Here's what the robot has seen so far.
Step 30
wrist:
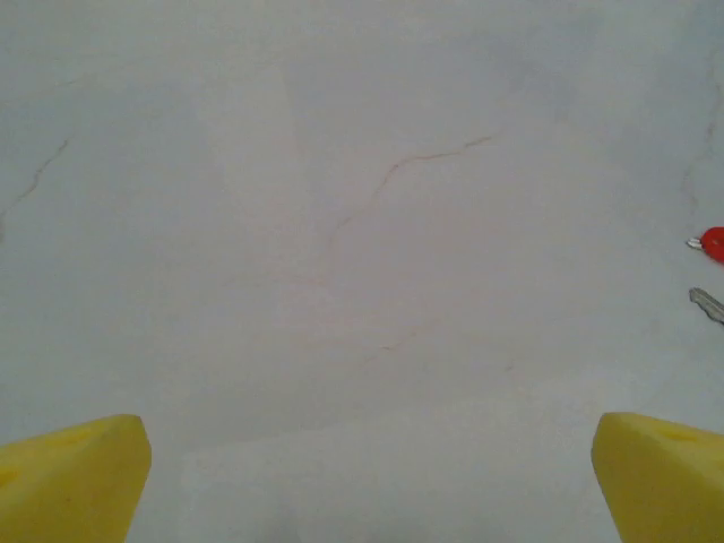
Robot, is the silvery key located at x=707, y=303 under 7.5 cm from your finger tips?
No

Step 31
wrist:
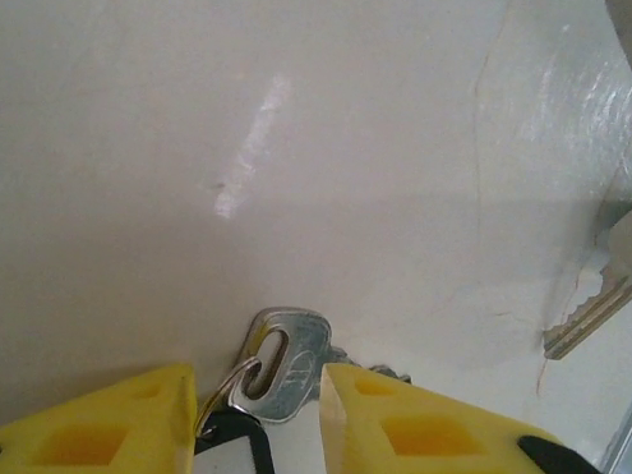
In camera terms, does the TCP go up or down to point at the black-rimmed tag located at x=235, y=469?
Down

